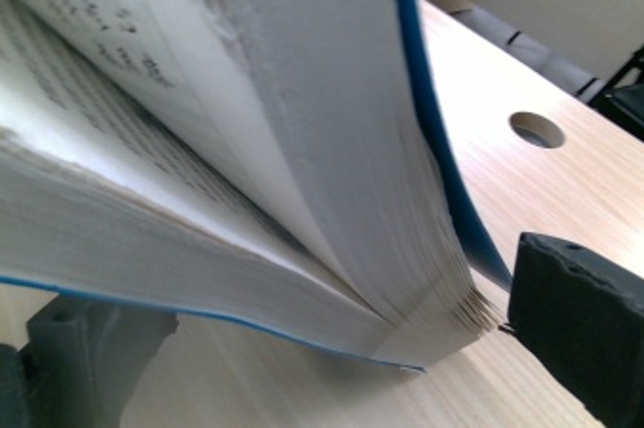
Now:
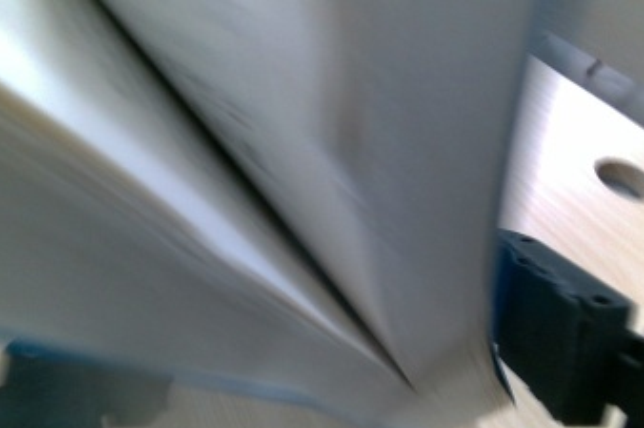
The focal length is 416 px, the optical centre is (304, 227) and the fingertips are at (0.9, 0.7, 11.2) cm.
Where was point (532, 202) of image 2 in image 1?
[458, 158]
